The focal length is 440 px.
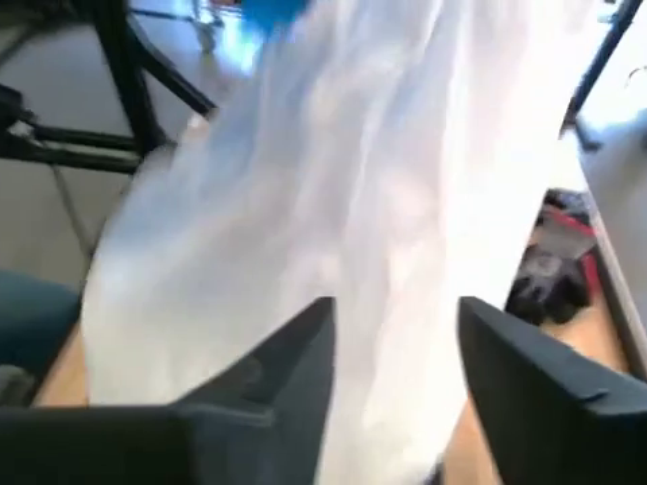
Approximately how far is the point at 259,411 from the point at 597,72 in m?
2.815

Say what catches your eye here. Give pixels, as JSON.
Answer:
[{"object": "whitish bag", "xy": [334, 177]}]

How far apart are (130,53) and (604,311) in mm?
749

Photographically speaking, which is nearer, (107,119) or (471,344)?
(471,344)

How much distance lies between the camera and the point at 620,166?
2046 mm

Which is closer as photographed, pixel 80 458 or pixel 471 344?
pixel 80 458

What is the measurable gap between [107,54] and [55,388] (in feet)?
1.352

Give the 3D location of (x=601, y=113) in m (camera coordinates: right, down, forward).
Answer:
(1.585, -0.734, 2.337)

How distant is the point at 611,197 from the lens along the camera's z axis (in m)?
1.888

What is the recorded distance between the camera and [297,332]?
0.083 metres

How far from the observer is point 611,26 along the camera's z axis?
6.949 ft

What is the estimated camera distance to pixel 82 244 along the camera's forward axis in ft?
5.120

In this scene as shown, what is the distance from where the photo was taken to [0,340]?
691mm

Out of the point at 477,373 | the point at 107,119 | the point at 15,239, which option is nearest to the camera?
the point at 477,373

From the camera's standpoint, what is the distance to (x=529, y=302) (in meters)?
0.597

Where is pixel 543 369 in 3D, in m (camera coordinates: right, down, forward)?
(0.034, 0.020, 0.064)

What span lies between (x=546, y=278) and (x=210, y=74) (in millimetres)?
2050

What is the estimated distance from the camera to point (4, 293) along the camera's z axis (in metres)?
0.694
